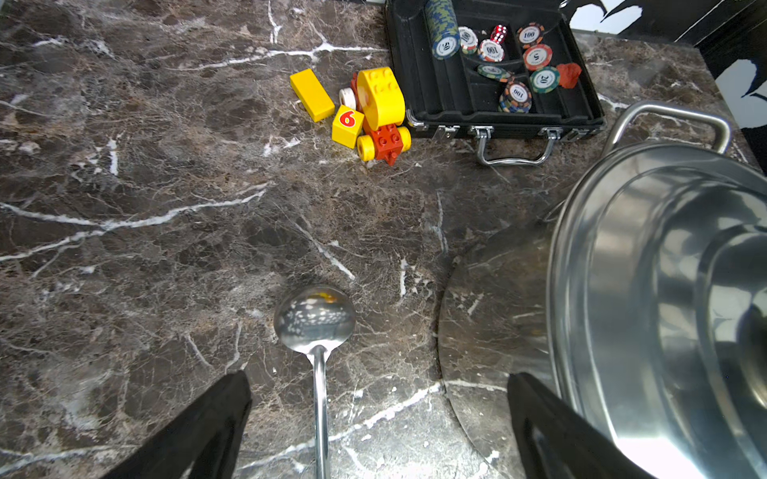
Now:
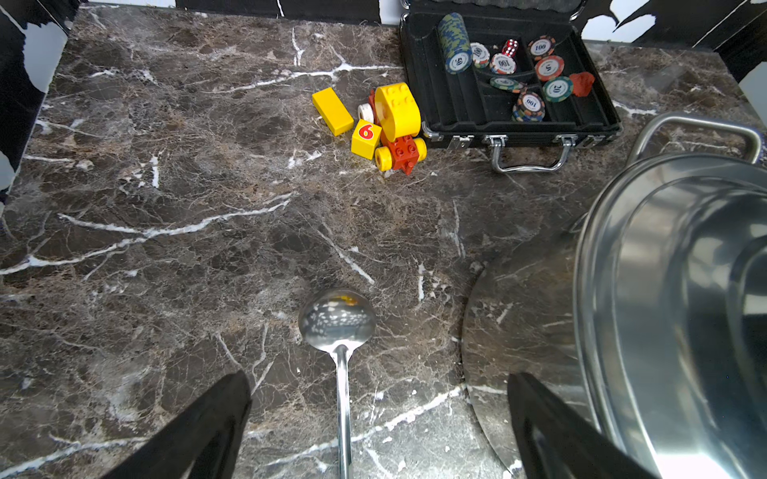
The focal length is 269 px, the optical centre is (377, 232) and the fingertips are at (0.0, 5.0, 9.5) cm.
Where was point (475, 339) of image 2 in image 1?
[445, 331]
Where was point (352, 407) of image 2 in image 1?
[330, 406]
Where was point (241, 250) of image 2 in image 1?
[211, 244]
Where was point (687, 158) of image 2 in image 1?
[662, 148]
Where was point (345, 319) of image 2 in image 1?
[323, 318]
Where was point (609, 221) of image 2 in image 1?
[585, 211]
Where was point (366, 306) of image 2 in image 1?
[346, 303]
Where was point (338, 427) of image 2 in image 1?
[315, 427]
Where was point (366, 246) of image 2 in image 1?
[347, 240]
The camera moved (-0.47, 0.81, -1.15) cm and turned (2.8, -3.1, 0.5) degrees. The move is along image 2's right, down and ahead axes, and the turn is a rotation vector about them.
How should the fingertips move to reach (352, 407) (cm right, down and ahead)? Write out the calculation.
In image 1: (330, 406)
Lens distortion: small
With the camera's turn undone = (330, 406) rotated by (-2.8, 3.1, -0.5) degrees = (345, 424)
Shift in y = 424 − 407 = 17 px
Pixels from centre = 424 − 232 = 192 px
Depth = (focal length × move down − pixels from centre × move ahead) ÷ shift = (269 × 0.81 − 192 × (-1.15)) ÷ 17 = (217.89 − (-220.8)) ÷ 17 = 438.69 ÷ 17 = 25.8 cm
Right of the camera ≈ -2.4 cm
Down from the camera ≈ 15.7 cm
From the fingertips = (right, down, depth) − fingertips = (-2.4, 15.7, 25.8) − (0.0, 5.0, 9.5) = (-2.4, 10.7, 16.3) cm
Between the fingers? no
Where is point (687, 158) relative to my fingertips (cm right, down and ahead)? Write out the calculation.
In image 1: (662, 148)
Lens distortion: small
With the camera's turn undone = (662, 148) rotated by (-2.8, 3.1, -0.5) degrees = (689, 155)
Shift in y = 155 − 158 = -3 px, too small to triangulate
Depth by eye ≈ 17.7 cm
Right of the camera ≈ 20.5 cm
Down from the camera ≈ -4.5 cm
From the fingertips = (right, down, depth) − fingertips = (20.5, -4.5, 17.7) − (0.0, 5.0, 9.5) = (20.5, -9.5, 8.2) cm
Between the fingers? no
